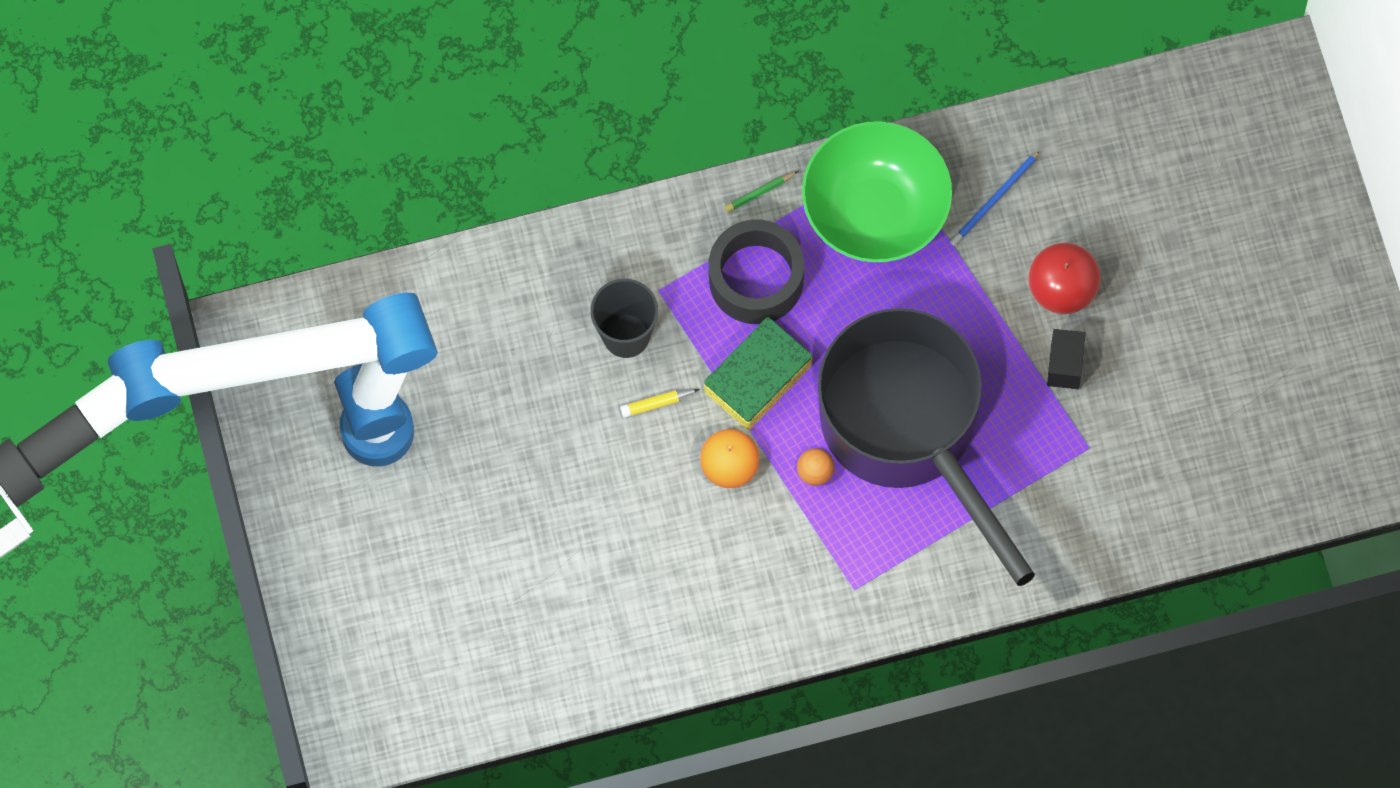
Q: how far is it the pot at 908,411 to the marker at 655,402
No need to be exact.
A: 1 foot
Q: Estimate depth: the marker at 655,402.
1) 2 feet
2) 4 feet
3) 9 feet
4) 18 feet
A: 4
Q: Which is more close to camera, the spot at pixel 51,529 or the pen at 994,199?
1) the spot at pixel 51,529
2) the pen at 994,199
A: 2
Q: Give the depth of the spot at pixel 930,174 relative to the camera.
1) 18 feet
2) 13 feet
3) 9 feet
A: 1
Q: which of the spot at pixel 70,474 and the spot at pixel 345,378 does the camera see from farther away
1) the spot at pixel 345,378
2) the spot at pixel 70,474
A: 2
